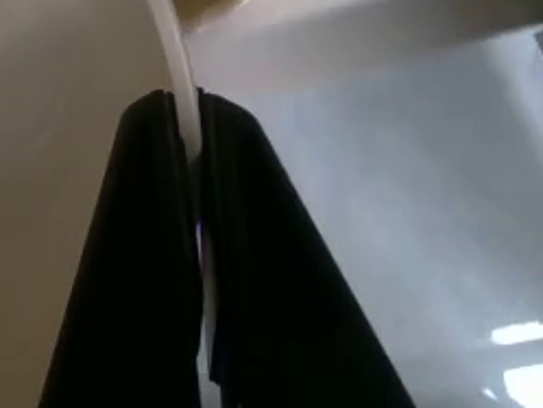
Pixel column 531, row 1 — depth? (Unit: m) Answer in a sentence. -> Seen from the camera, pixel column 531, row 1 lies at a depth of 0.519 metres.
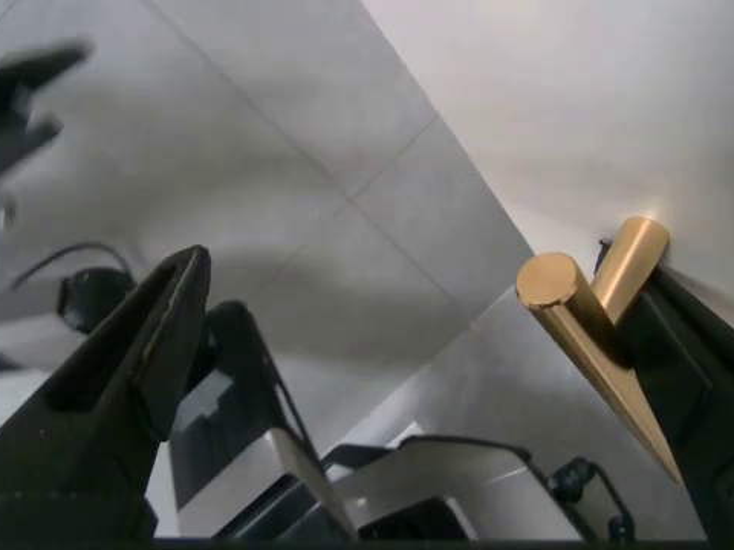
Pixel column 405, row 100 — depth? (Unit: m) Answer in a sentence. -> Seen from the camera, pixel column 405, row 100 lies at a depth of 0.640 metres.
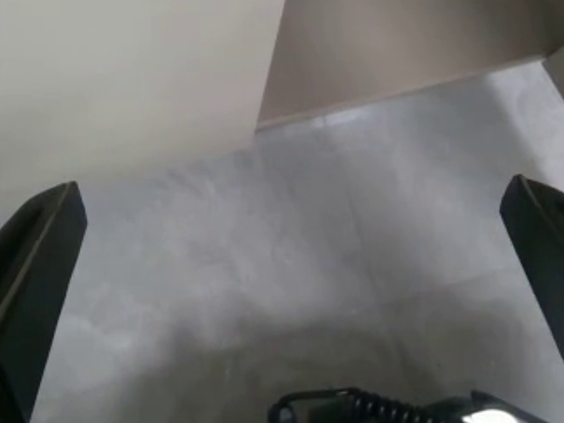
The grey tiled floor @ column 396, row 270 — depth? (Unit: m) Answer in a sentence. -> Seen from the camera, the grey tiled floor @ column 396, row 270 lies at a depth of 0.774 metres.
